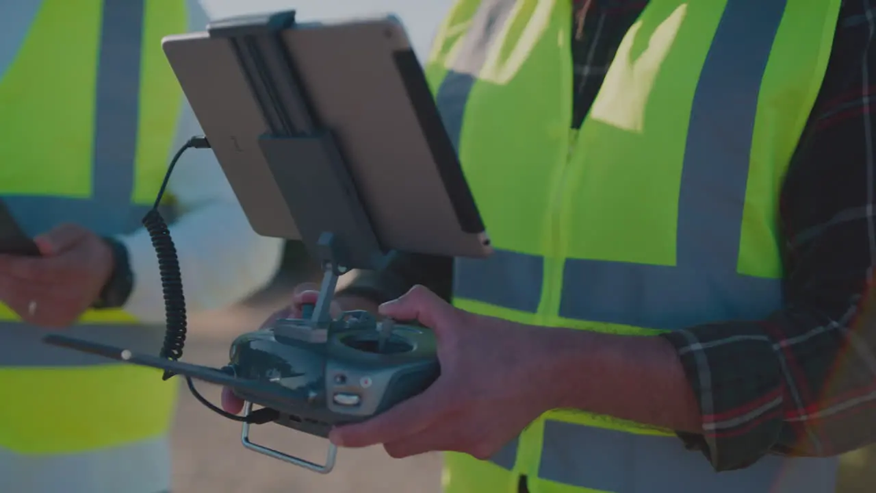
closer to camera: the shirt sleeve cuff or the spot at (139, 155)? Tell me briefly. Closer: the shirt sleeve cuff
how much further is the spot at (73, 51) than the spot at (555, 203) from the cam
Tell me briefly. Around 279 mm, I think.
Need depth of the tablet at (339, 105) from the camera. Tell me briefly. About 887 mm from the camera.
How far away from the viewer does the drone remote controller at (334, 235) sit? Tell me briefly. Close to 939 mm.
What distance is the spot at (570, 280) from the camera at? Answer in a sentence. That's 1106 mm.
